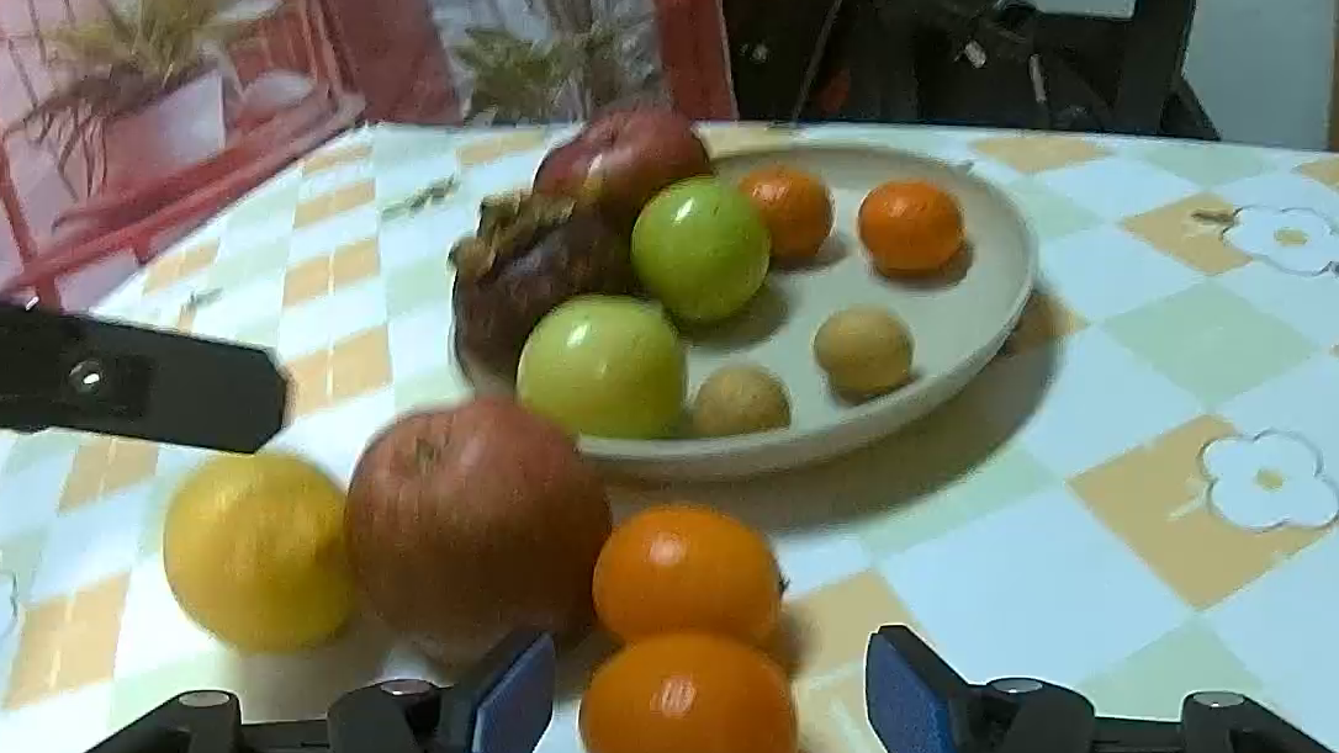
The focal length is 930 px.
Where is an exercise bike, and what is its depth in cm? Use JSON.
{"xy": [857, 9], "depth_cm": 103.0}
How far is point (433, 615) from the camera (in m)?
0.186
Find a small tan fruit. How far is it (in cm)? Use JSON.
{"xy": [864, 348], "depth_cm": 23.9}
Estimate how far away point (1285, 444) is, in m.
0.203
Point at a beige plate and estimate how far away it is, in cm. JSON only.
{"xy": [994, 270], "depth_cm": 27.4}
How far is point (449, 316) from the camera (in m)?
0.348
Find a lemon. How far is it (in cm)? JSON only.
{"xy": [254, 549], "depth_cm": 19.1}
